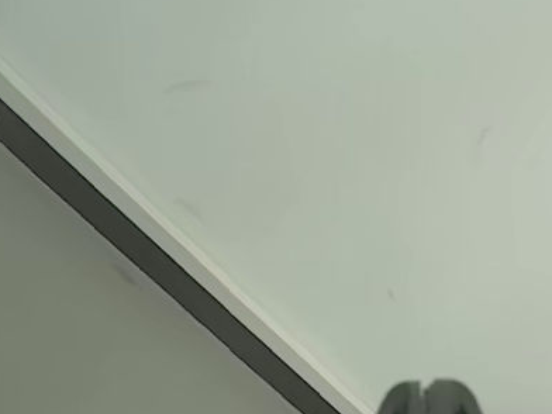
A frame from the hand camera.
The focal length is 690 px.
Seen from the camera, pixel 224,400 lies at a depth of 70 centimetres.
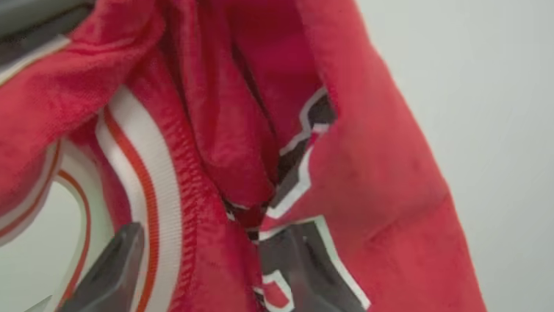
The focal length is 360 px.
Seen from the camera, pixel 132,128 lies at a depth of 10 centimetres.
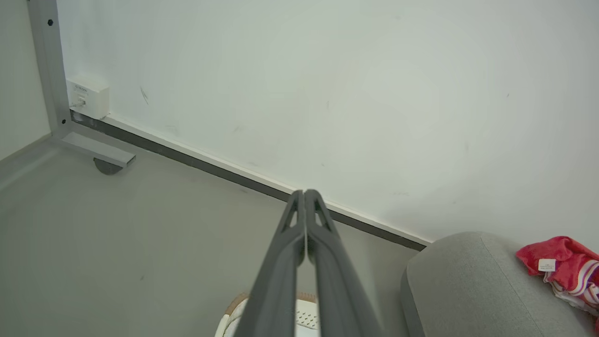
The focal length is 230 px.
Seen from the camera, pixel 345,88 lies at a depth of 56 centimetres.
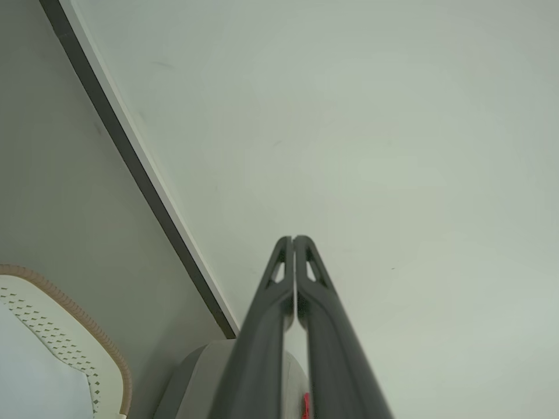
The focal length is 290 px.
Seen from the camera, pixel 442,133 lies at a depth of 54 centimetres.
